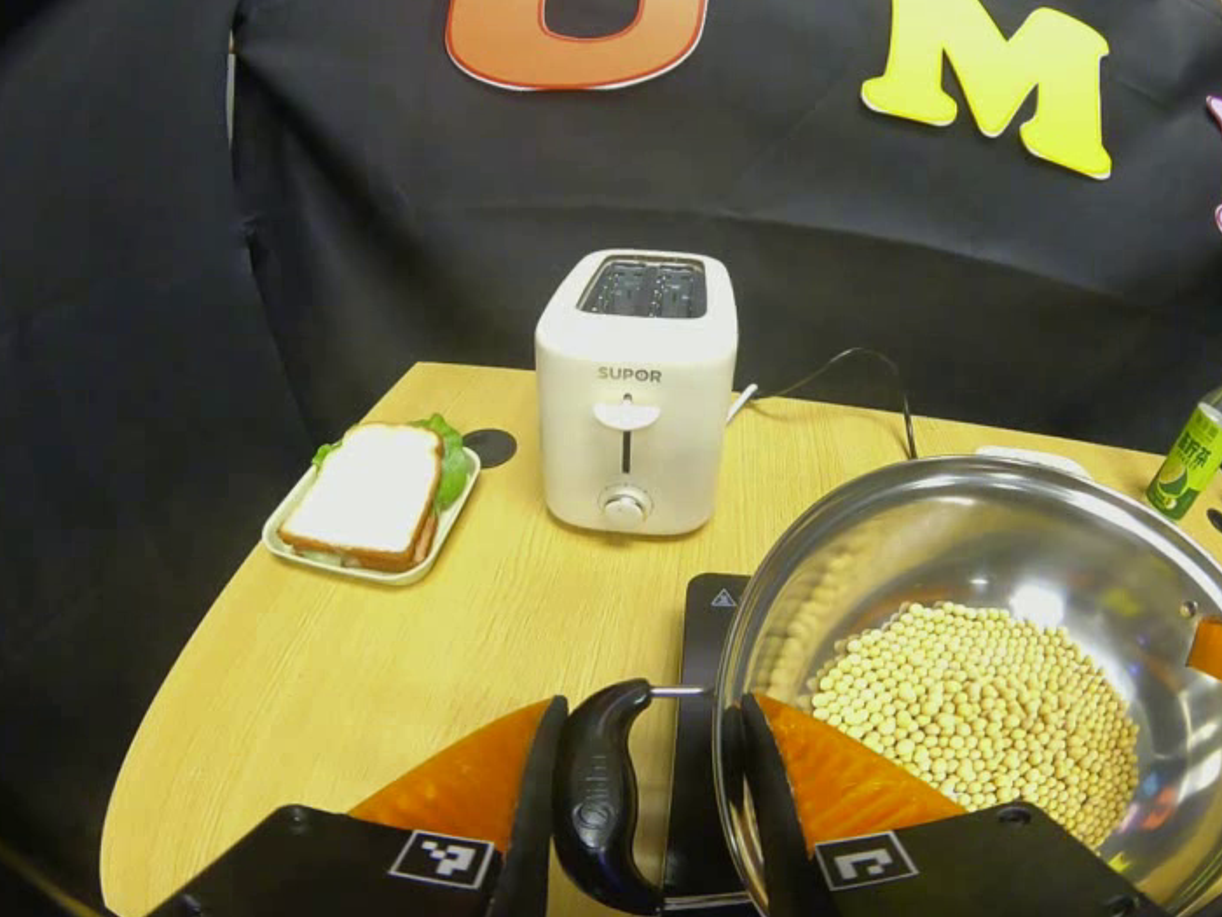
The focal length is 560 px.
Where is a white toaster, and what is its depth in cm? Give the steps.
Location: (632, 390)
Edges: (538, 393), (737, 393)
Apparent size = 737 - 538 = 199 px
True size: about 11.2 cm
Distance = focal length * true size / apparent size = 560 * 11.2 / 199 = 31.5 cm
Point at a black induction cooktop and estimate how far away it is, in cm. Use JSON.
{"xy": [702, 634], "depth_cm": 26.9}
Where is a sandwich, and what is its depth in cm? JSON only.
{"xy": [370, 503], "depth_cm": 31.6}
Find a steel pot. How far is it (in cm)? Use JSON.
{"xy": [1095, 565], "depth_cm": 20.3}
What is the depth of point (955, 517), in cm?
21.1
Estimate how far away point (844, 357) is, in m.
0.595
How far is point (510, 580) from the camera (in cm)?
32.5
